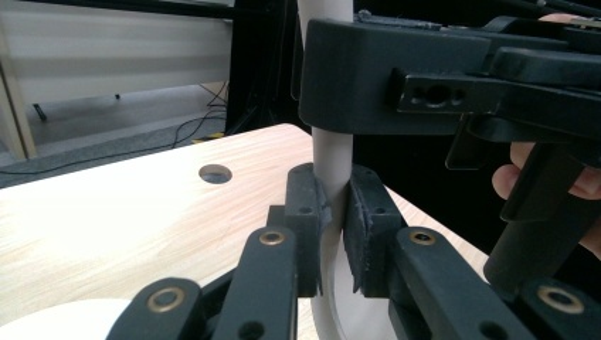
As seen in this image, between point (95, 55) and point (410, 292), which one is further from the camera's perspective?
point (95, 55)

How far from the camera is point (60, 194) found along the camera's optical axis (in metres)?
0.365

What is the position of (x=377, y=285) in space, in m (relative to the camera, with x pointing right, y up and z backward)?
(0.020, -0.030, -0.081)

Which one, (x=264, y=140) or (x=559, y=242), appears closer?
(x=559, y=242)

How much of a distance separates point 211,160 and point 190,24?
49.89 inches

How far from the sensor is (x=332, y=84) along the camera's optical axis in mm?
69

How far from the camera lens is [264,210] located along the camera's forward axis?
43.5 cm

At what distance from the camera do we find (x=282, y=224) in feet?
0.277

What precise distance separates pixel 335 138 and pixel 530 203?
0.268 ft

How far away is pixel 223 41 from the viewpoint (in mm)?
1680

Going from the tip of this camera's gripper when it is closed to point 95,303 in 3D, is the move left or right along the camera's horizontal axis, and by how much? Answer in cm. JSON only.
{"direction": "left", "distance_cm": 18.9}

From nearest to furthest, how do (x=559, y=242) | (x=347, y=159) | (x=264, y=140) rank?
(x=347, y=159), (x=559, y=242), (x=264, y=140)

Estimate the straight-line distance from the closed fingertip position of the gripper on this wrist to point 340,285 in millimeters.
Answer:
38

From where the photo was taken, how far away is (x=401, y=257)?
6.8 cm

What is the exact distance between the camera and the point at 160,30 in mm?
1392

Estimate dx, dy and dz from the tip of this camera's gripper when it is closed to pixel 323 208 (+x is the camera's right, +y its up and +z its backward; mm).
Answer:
(-3, -4, 24)

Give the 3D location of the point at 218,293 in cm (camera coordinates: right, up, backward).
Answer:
(-1.8, -2.7, -6.7)

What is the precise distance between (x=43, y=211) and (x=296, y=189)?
0.384 meters

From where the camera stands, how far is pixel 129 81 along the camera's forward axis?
141.8cm

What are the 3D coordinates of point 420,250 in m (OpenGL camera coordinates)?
(0.026, -0.017, -0.066)

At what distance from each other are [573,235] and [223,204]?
36.6cm

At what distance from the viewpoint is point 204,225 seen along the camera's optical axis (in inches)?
15.13

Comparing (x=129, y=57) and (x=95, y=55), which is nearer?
(x=95, y=55)

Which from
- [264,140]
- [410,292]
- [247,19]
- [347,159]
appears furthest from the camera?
[247,19]

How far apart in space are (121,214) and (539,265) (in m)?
0.395

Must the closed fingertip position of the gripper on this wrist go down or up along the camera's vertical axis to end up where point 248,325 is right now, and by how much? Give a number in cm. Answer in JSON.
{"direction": "down", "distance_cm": 1.8}

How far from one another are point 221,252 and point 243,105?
126.8 cm
